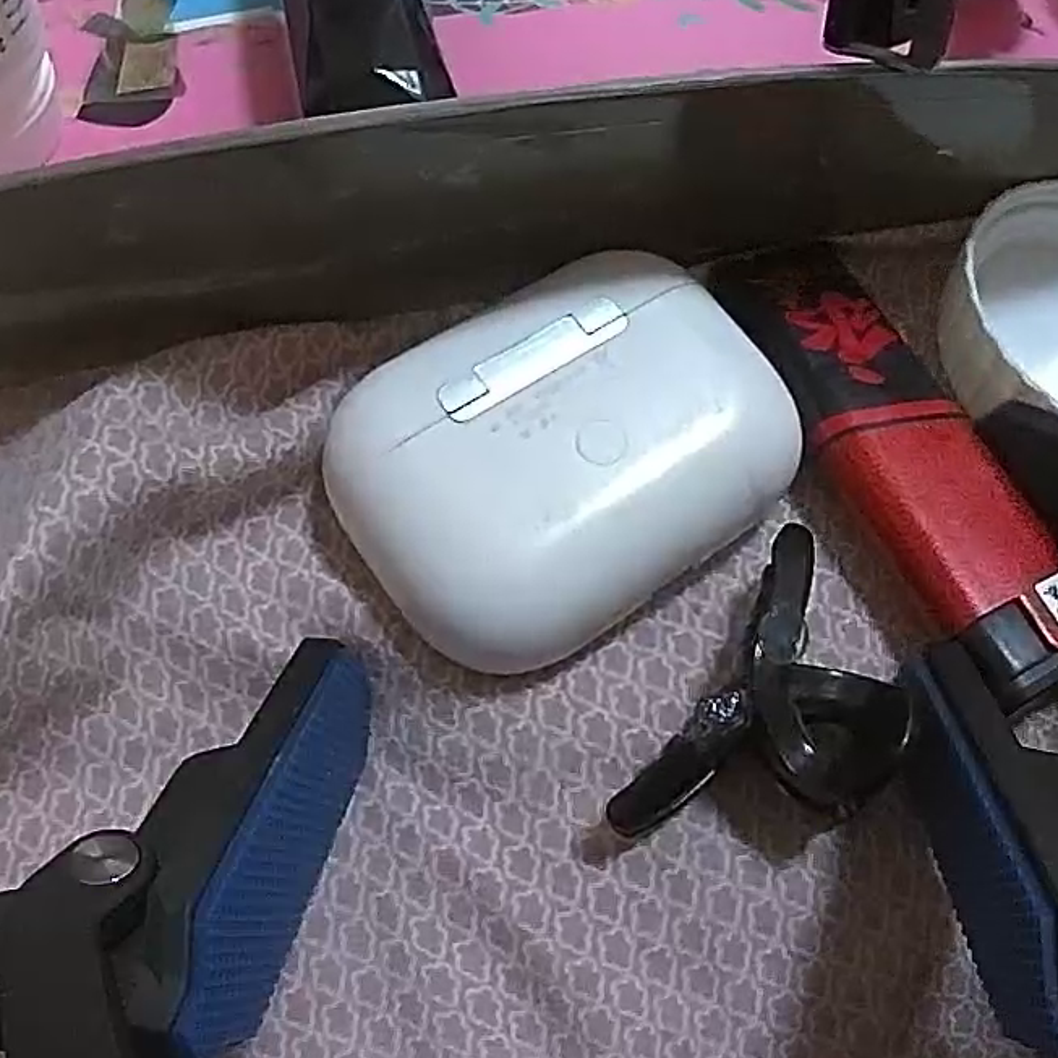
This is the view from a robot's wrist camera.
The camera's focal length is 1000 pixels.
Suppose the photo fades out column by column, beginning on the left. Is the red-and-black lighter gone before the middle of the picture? No.
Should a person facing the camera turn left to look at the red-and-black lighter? Yes.
